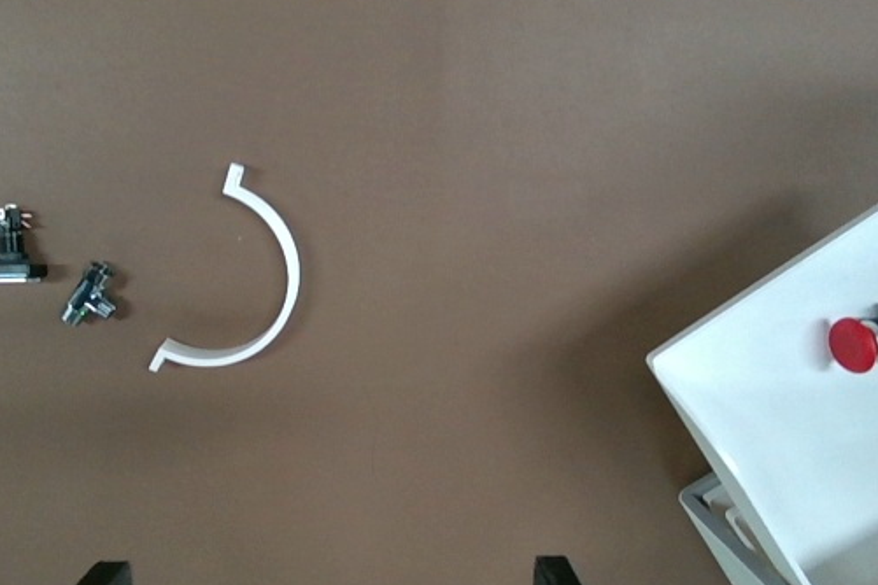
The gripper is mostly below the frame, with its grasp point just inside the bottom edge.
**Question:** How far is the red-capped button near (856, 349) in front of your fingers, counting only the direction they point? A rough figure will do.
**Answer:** around 0.29 metres

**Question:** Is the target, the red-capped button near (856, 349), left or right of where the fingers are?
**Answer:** right

